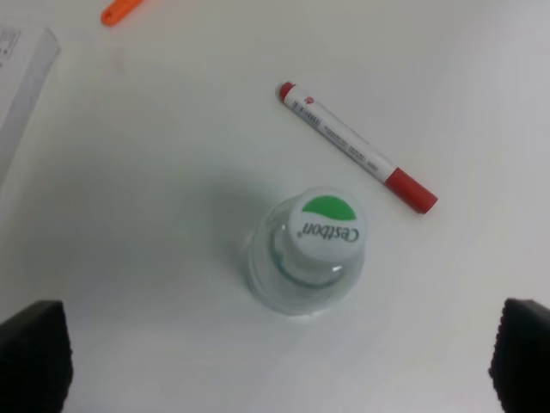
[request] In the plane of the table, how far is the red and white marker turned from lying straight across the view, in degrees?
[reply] About 41 deg.
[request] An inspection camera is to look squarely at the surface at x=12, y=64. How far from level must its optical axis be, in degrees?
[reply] About 88 deg.
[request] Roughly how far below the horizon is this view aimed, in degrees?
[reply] About 74 deg.
